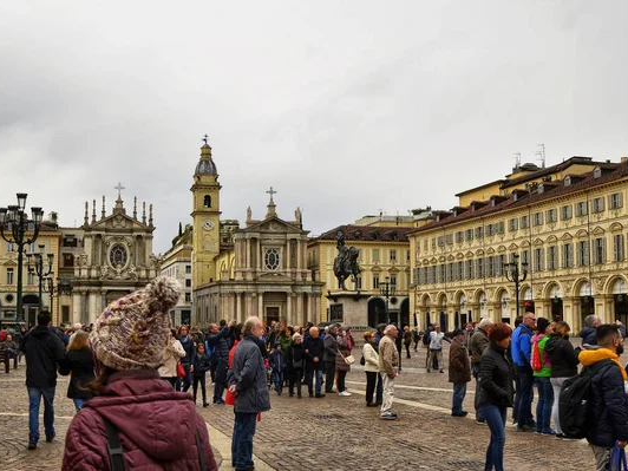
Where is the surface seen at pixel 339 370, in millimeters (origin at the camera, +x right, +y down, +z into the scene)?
(637, 3374, 22979)

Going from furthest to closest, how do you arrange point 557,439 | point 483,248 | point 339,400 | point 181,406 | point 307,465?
point 483,248 → point 339,400 → point 557,439 → point 307,465 → point 181,406

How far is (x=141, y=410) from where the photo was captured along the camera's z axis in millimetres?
3217

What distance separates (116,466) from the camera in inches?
122

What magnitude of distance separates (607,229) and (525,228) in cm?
1026

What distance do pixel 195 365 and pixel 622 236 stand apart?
4537 centimetres

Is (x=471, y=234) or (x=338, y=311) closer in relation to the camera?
(x=338, y=311)

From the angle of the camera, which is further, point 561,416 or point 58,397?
point 58,397

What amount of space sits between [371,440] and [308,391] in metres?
9.29

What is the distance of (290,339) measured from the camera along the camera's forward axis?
23.5m

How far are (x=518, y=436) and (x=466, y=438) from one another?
92cm

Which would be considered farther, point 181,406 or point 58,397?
point 58,397

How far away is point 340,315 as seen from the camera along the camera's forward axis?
48.0 meters

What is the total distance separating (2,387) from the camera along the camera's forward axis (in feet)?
81.8

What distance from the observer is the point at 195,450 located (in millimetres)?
3307

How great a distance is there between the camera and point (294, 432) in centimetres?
1500

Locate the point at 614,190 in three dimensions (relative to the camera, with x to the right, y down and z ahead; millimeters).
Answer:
(19814, -2958, 60268)

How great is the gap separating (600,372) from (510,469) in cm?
376

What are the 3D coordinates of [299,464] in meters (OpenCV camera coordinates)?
(-0.19, 2.92, 11.68)

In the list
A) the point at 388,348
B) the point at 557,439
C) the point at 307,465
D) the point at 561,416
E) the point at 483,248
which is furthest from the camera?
the point at 483,248

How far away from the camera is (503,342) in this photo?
10.4 m

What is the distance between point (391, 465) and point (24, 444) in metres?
5.52

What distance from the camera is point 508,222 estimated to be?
7309 cm
